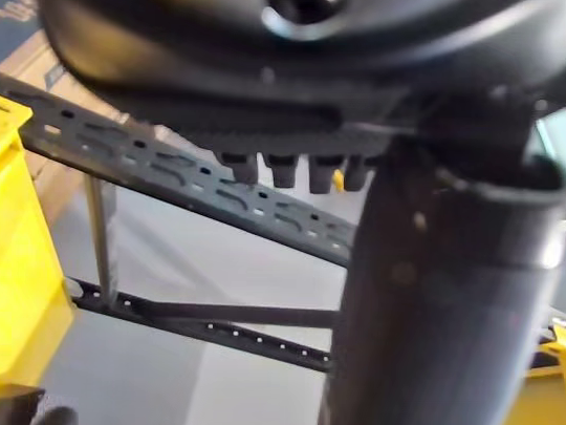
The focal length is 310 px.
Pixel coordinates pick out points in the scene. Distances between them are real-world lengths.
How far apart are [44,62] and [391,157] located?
581mm

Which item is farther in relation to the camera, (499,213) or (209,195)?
(209,195)

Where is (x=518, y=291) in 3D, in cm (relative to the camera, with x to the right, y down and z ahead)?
(3.4, 1.1, 4.4)

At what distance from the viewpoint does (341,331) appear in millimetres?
67

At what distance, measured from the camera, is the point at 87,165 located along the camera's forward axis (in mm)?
259

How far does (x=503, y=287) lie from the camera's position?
44mm

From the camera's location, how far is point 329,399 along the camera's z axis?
70 mm

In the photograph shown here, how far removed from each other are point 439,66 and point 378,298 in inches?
1.45

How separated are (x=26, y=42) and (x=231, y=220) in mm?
398

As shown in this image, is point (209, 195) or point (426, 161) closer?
point (426, 161)

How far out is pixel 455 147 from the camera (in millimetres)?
49

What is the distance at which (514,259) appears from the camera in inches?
1.70

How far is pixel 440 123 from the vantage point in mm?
50

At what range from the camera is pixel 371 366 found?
0.185 feet

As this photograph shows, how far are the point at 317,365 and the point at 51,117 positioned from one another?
68.3 cm

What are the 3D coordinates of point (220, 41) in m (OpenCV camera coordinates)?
(-0.008, -0.022, 0.044)

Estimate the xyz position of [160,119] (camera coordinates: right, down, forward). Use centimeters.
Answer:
(-2.0, -1.5, 5.4)

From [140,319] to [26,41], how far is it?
492mm

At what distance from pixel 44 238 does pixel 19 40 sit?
0.278 m

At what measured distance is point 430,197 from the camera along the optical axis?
4.7cm
